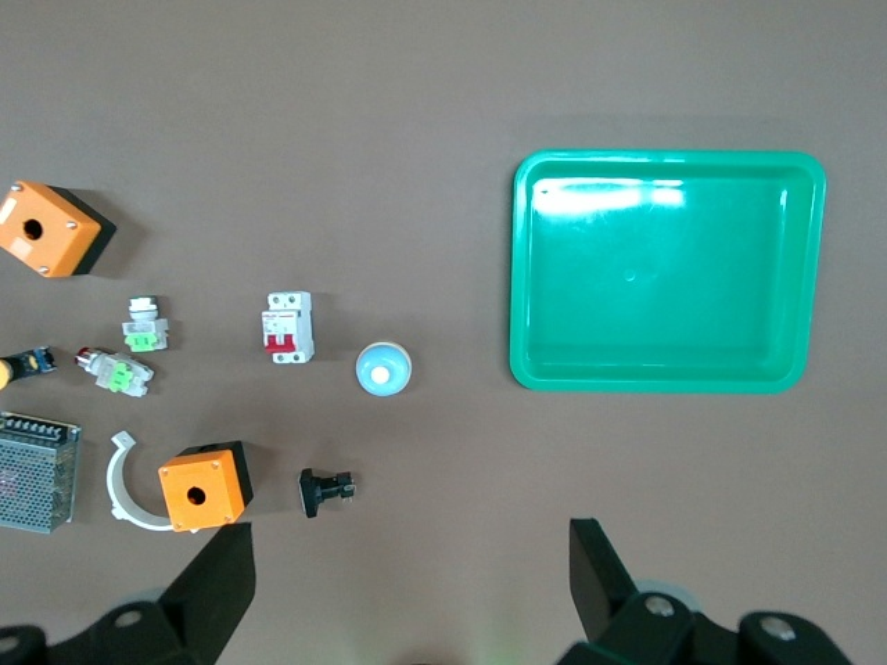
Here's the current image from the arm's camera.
The green tray is roughly 13.0 inches across.
Measured from the camera, the green tray is 24.0 inches away.
